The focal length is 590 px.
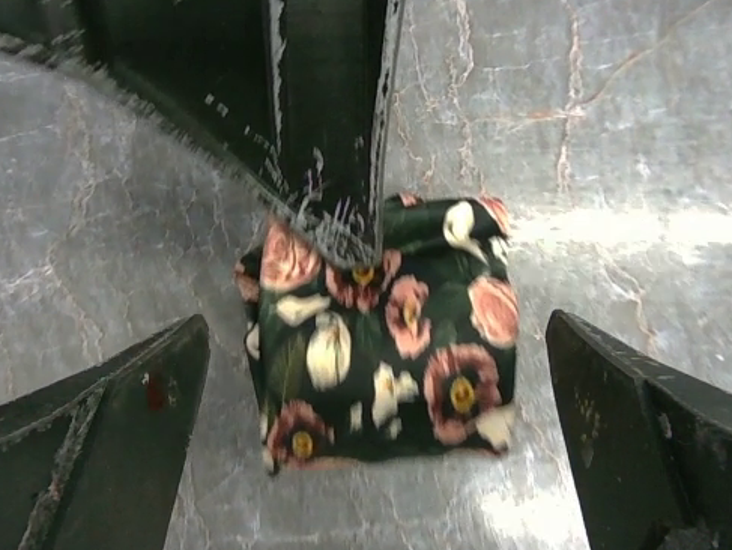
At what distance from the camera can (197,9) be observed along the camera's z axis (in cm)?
11.1

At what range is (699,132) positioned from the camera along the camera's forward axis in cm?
20.7

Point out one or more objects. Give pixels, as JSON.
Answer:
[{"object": "rolled tie", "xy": [384, 344]}]

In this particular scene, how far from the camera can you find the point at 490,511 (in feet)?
0.656

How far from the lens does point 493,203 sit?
0.169 meters

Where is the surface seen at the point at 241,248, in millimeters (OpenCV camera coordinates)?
(-45, -10, 214)

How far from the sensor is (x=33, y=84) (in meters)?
0.224

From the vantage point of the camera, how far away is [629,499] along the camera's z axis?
101 mm

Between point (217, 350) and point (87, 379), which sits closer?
point (87, 379)

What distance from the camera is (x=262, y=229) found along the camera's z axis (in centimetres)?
21.4

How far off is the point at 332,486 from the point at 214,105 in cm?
13.6

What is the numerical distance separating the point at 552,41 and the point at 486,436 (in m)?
0.147

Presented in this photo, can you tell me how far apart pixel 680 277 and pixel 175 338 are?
0.556ft

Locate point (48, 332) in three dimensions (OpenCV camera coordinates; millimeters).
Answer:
(-114, 21, 215)

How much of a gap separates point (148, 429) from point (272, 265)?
0.052m

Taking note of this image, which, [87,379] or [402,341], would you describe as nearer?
[87,379]

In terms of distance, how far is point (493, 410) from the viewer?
0.150 m

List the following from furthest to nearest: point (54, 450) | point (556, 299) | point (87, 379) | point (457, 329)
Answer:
point (556, 299), point (457, 329), point (87, 379), point (54, 450)
